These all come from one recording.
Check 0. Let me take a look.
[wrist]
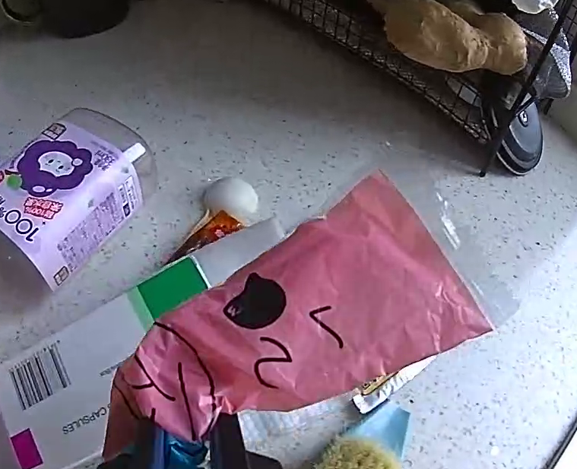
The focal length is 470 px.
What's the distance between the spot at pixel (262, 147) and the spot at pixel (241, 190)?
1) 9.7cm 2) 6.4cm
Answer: 2
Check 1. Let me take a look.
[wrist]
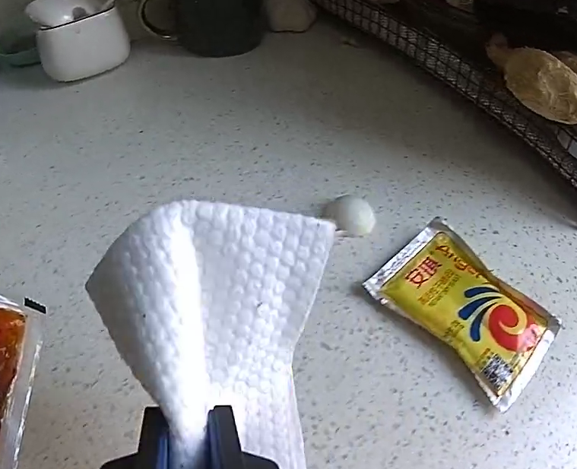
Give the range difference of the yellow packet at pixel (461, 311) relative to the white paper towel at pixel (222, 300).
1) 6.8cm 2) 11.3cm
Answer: 2
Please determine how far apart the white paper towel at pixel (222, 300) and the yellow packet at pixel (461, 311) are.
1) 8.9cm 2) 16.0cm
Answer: 2
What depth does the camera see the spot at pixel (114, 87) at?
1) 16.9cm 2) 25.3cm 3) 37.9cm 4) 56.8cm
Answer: 3
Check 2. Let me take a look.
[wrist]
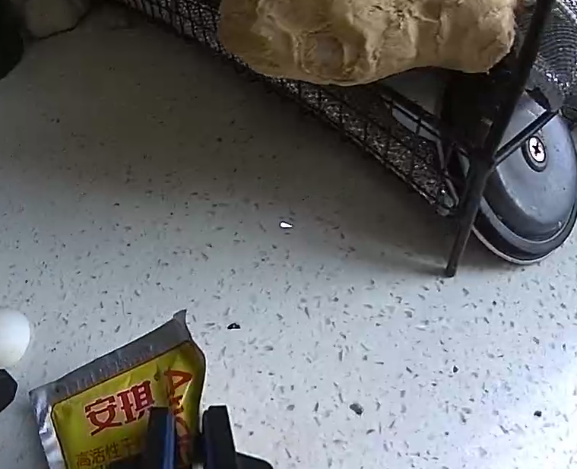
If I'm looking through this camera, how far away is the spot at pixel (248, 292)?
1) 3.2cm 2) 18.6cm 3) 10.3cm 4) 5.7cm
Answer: 2
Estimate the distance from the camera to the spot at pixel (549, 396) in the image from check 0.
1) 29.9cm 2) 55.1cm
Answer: 1
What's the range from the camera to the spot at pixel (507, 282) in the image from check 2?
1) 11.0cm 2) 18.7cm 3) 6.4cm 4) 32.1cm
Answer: 2
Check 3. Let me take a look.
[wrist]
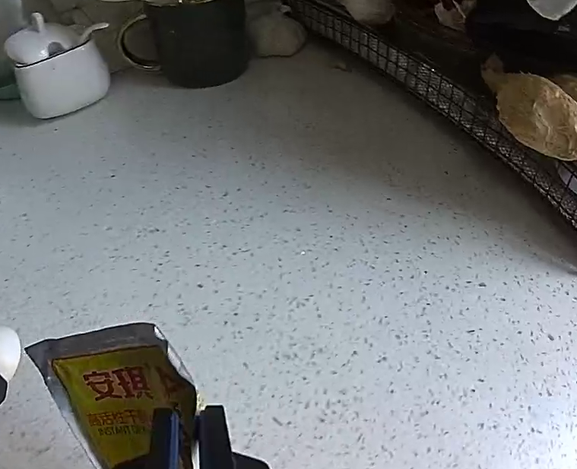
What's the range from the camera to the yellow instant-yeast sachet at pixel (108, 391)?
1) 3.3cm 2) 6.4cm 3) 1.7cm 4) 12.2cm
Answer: 4
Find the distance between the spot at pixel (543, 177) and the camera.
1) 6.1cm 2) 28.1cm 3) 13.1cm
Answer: 2
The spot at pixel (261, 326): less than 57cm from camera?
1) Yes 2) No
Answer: 1
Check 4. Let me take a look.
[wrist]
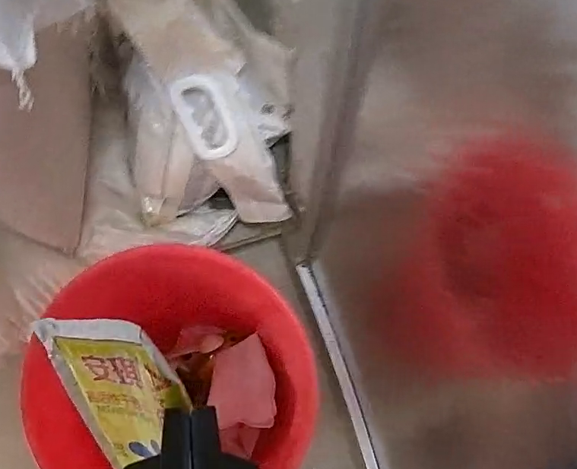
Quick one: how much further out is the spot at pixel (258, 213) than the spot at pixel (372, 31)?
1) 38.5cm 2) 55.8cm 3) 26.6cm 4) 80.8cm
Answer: 3
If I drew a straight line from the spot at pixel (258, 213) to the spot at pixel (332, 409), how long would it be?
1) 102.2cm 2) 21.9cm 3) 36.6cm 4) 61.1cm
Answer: 2
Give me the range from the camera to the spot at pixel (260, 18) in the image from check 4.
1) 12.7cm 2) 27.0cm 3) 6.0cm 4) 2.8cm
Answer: 2
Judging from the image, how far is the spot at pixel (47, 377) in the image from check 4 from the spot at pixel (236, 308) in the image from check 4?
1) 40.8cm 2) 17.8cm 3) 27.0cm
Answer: 2
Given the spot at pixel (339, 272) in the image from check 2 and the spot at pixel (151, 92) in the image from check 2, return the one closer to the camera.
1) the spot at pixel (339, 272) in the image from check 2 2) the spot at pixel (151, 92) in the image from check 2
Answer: 1
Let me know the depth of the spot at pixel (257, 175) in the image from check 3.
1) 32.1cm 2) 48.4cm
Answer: 1
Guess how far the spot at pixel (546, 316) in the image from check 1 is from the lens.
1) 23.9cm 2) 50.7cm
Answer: 1
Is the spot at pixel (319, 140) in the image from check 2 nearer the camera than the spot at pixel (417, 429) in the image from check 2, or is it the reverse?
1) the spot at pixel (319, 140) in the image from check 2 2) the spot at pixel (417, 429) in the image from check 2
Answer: 2
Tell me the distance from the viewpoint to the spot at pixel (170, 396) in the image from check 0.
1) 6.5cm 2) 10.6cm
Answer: 2
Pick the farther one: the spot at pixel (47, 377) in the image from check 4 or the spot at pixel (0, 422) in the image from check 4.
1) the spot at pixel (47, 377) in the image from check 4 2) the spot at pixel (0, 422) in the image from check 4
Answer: 2
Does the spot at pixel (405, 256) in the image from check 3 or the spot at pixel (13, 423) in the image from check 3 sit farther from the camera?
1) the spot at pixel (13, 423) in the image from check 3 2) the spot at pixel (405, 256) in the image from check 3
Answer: 2
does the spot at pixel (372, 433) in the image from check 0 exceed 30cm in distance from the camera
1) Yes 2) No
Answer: 2
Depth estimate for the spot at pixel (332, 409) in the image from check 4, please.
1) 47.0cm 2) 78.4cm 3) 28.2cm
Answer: 1
